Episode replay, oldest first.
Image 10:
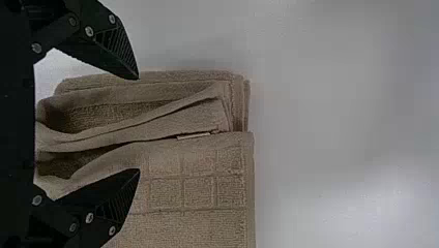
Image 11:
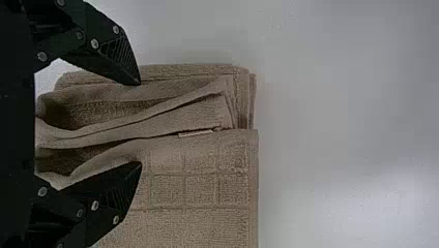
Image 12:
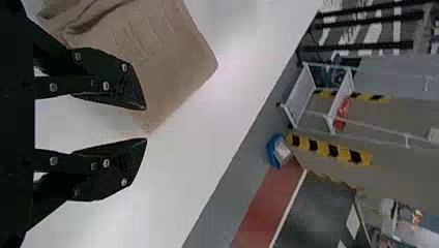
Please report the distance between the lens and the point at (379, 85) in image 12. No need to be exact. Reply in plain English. The point at (379, 85) in image 12 sits about 220 centimeters away.
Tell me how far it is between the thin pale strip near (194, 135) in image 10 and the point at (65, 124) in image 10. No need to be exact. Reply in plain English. 14 centimeters
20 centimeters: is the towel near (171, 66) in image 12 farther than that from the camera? yep
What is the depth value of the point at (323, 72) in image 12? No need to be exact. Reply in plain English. The camera is 265 centimeters from the point at (323, 72) in image 12.
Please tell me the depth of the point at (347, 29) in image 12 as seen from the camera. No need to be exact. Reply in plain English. That's 300 centimeters.
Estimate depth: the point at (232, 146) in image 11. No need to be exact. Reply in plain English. Its depth is about 22 centimeters.
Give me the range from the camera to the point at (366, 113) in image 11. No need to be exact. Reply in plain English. The depth is 25 centimeters.
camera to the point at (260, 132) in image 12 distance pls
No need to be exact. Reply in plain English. It's roughly 204 centimeters from the lens.
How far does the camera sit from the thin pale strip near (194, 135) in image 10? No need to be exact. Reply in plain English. The camera is 24 centimeters from the thin pale strip near (194, 135) in image 10.
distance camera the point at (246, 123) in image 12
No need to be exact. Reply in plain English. 57 centimeters from the camera.
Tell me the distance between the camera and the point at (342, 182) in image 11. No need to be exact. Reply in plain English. About 26 centimeters from the camera.
